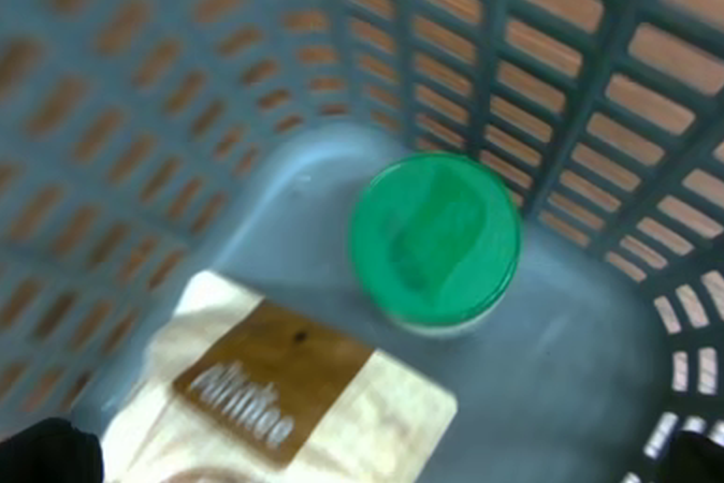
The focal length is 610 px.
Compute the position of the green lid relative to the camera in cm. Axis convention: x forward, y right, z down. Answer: (22.0, 2.2, -0.3)
